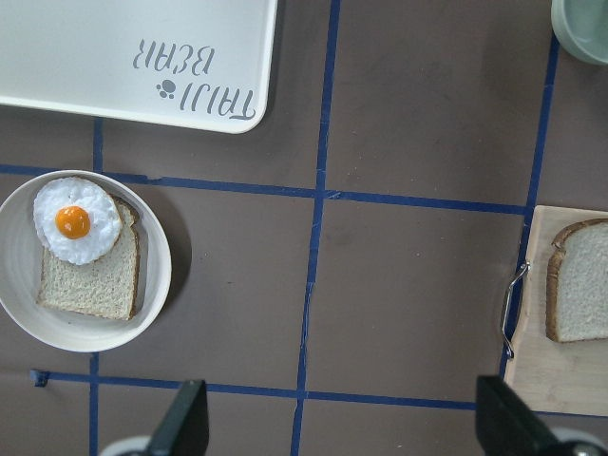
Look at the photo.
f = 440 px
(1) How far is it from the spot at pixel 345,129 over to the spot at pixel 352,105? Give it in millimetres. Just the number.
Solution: 26
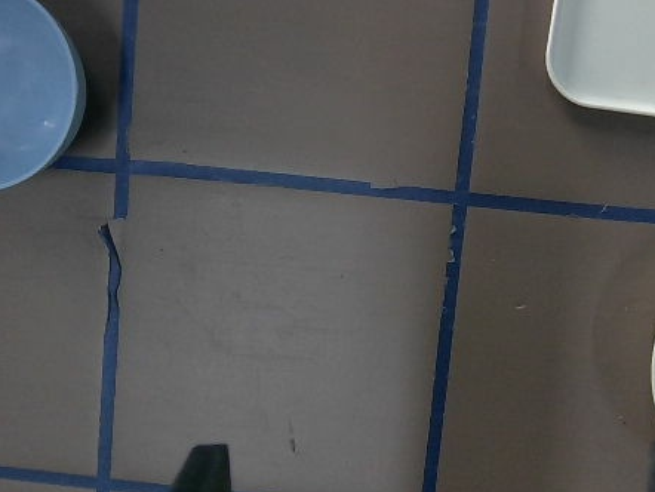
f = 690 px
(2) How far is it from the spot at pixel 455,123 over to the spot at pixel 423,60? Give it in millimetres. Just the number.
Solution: 50
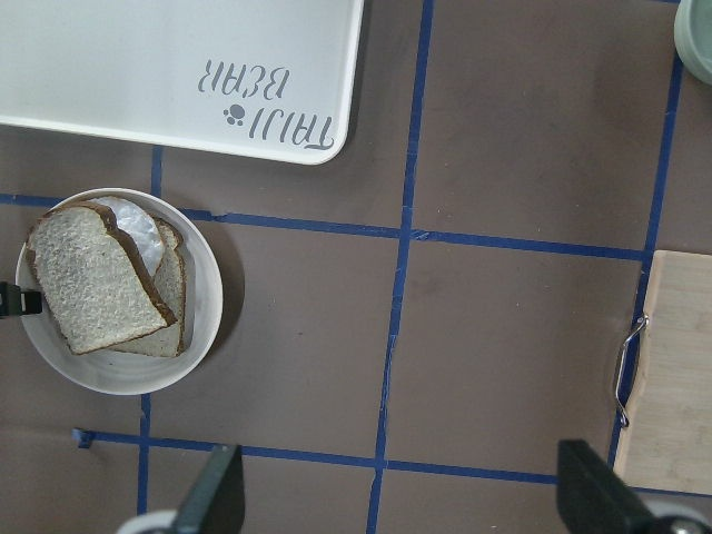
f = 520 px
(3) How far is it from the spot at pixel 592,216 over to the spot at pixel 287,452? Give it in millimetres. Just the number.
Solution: 385
